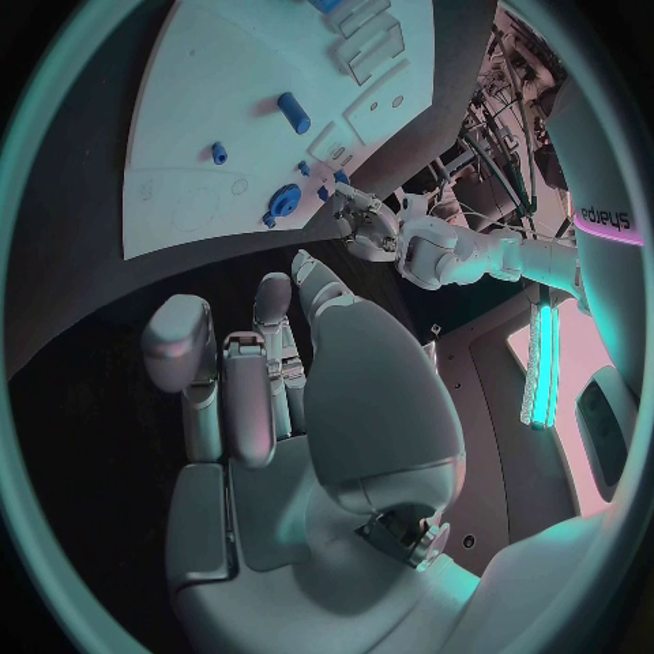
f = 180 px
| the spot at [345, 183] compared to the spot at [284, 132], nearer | The spot at [284, 132]. |
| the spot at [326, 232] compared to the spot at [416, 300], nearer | The spot at [326, 232]. |
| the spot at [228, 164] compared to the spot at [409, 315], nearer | The spot at [228, 164]. |
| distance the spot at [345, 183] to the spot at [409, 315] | 257.2 cm. |
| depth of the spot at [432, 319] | 245.1 cm. |
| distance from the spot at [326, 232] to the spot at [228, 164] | 49.5 cm. |
